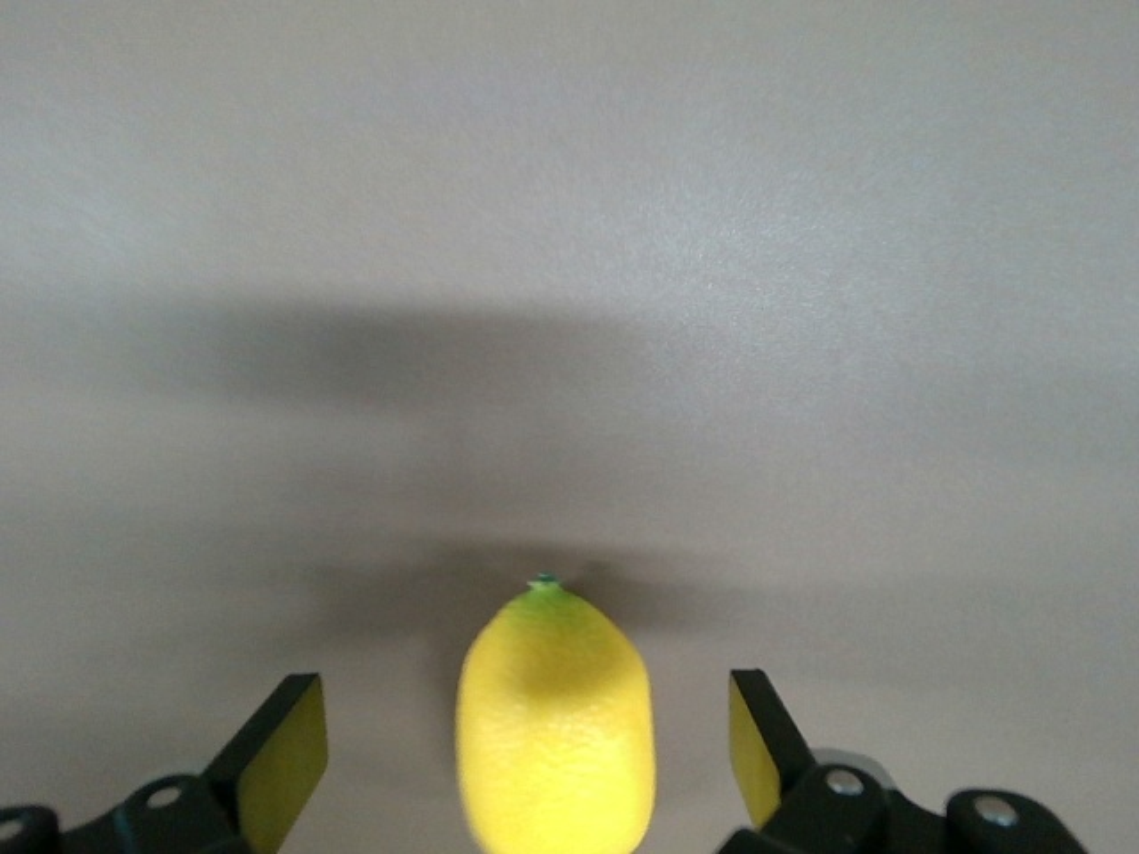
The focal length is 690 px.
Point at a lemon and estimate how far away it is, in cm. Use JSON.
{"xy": [554, 719], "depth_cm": 18.4}
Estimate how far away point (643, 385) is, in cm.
22.2
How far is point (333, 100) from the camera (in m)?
0.21
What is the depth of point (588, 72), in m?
0.21
